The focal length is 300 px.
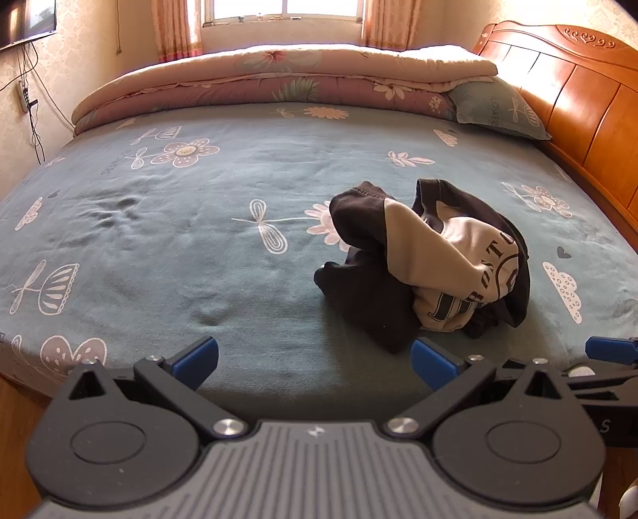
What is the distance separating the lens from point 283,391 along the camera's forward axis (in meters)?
0.274

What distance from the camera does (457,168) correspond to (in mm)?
640

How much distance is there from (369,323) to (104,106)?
1.395 metres

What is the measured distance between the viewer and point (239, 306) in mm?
338

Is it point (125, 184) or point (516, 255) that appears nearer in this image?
point (516, 255)

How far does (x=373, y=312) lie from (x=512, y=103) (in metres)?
1.098

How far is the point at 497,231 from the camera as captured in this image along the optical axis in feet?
0.895

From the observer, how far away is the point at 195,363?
0.115 metres

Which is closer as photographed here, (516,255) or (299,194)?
(516,255)

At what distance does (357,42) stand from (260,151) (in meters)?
2.142

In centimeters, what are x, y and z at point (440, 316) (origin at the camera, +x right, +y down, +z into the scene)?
(12.9, 4.9, 28.8)

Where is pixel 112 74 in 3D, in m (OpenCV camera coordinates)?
(-1.639, -1.569, 1.566)

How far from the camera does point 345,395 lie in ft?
0.900

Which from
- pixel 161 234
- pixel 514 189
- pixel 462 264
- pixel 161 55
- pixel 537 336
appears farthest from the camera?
pixel 161 55

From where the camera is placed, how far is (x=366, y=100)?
0.948 m

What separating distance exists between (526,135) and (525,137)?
0.017 metres

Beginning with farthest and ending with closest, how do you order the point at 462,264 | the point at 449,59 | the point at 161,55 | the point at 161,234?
the point at 161,55
the point at 449,59
the point at 161,234
the point at 462,264

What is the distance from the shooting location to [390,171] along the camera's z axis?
1.946ft

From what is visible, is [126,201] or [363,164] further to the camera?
[363,164]

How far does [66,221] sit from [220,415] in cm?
63.8

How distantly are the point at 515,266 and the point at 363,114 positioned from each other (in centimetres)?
81.5

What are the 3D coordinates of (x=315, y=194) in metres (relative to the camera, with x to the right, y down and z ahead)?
(-0.001, -0.131, 0.510)

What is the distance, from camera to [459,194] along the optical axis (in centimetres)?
33.4
